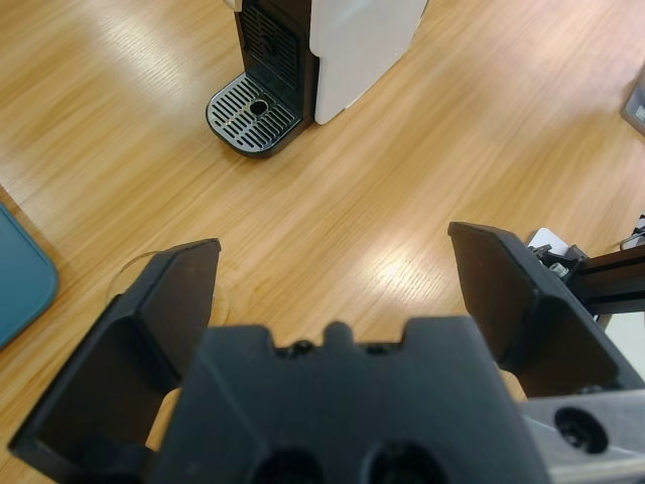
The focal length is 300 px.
The drip tray @ (245, 115) has a depth from the camera of 12.4 inches.
To fit around the drip tray @ (245, 115), the fingers should spread 3.4 inches.
